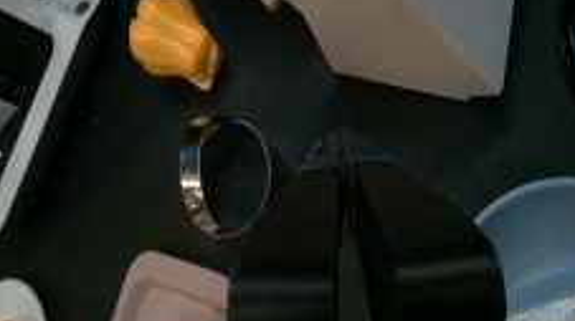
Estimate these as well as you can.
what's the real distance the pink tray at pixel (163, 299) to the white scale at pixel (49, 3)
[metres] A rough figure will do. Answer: 0.22 meters
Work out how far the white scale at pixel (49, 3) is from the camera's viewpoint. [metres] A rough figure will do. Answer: 0.34 meters
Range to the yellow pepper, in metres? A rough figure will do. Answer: 0.28 meters
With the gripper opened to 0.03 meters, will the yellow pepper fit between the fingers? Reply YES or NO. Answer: NO
